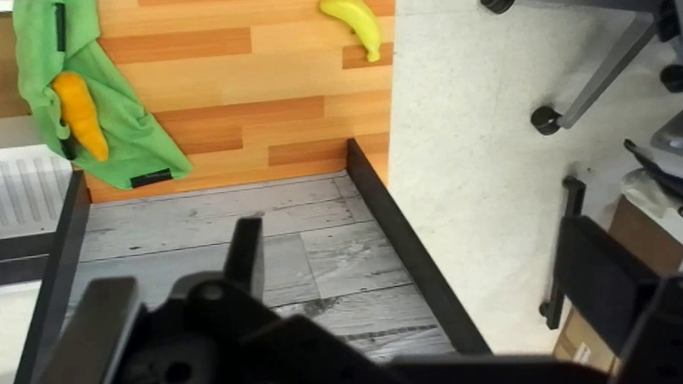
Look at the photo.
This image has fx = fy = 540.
Prompt: Could you estimate how far the spot at (30, 163) is from the camera in millimeters?
Response: 604mm

Prompt: does the spot at (66, 320) sit closer to the lens than the spot at (476, 32) does
True or false?
Response: true

Prompt: So how far away from us is the spot at (424, 352) in this picture in millimeters?
Response: 442mm

